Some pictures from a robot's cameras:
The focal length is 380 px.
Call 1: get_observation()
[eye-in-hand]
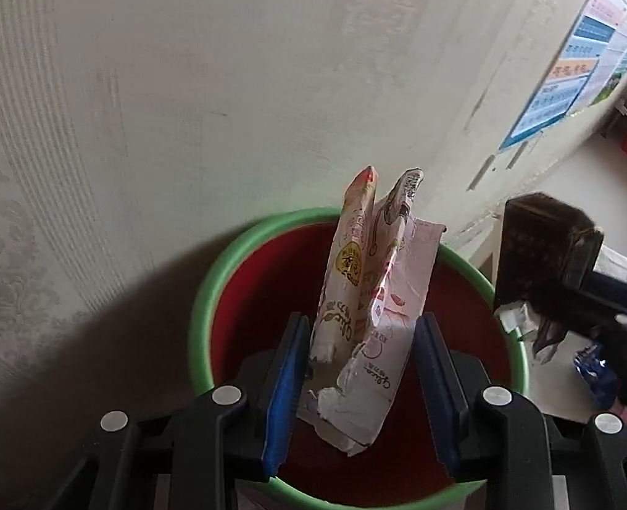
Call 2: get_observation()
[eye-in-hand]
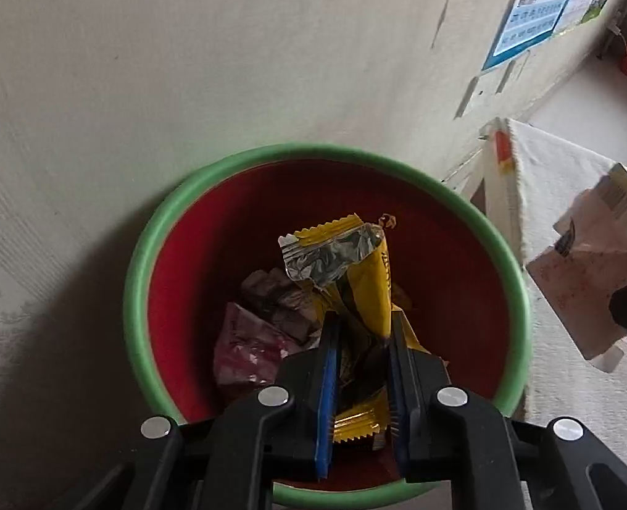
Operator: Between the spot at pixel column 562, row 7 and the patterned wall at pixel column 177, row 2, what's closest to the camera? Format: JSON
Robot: {"result": "patterned wall at pixel column 177, row 2"}
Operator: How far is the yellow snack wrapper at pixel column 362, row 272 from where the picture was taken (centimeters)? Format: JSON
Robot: {"result_cm": 10.3}
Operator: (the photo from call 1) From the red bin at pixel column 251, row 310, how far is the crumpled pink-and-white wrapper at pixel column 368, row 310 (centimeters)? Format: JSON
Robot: {"result_cm": 23.8}
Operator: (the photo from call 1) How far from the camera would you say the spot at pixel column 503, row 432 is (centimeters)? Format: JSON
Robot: {"result_cm": 6.3}
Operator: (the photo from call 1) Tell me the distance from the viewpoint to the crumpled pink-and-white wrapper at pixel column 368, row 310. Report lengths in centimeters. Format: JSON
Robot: {"result_cm": 10.9}
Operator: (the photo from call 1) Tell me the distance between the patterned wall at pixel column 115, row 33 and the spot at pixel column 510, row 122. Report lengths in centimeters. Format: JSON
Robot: {"result_cm": 55.8}
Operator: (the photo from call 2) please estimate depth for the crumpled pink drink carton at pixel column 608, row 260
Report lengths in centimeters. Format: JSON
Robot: {"result_cm": 12.3}
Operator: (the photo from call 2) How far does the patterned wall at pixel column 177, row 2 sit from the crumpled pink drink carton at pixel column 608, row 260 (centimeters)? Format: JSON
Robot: {"result_cm": 23.3}
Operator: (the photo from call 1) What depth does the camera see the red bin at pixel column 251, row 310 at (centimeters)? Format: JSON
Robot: {"result_cm": 33.4}
